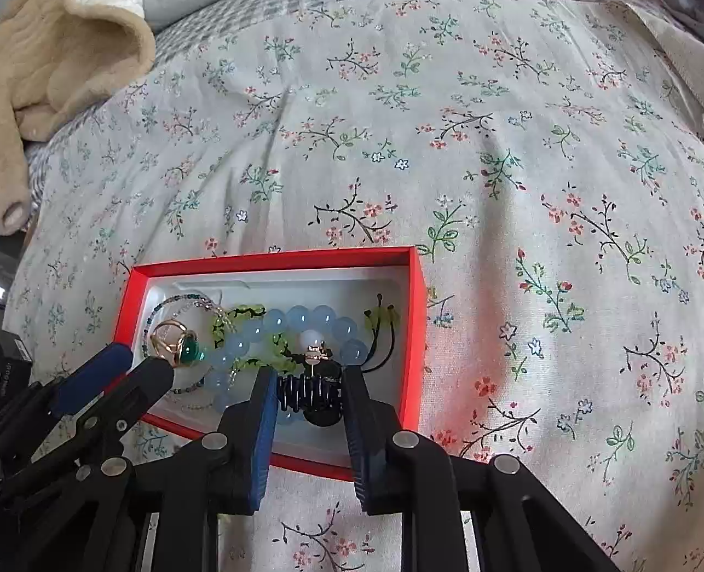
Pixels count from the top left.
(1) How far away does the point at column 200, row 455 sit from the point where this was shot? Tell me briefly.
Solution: The point at column 200, row 455 lies at roughly 67 millimetres from the camera.
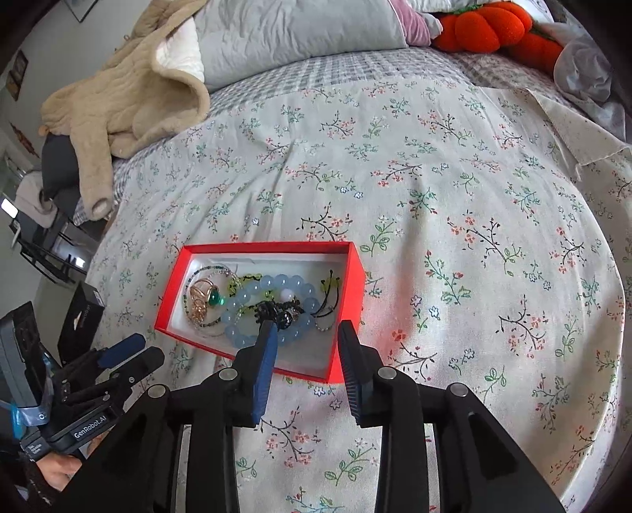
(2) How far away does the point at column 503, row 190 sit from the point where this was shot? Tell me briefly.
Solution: The point at column 503, row 190 lies at roughly 188 millimetres from the camera.
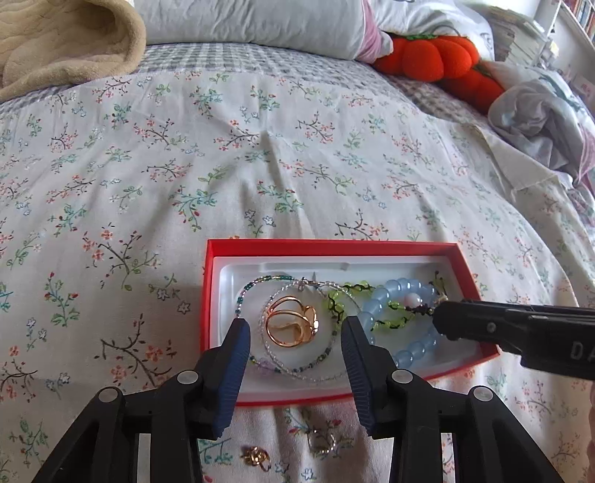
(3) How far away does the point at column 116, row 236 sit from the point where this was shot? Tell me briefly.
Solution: The point at column 116, row 236 lies at roughly 195 millimetres from the camera.
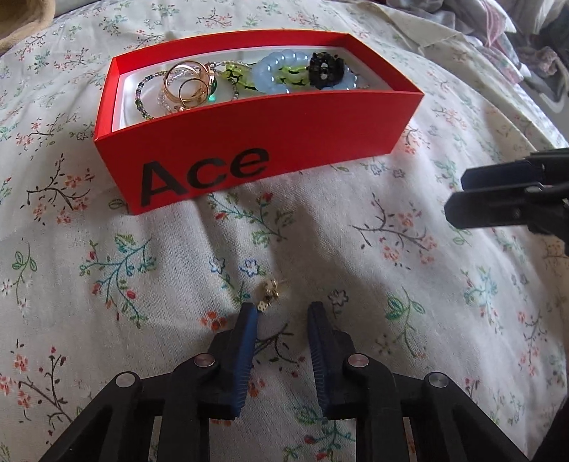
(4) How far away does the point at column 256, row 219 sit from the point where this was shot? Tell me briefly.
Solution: The point at column 256, row 219 lies at roughly 143 millimetres from the camera.
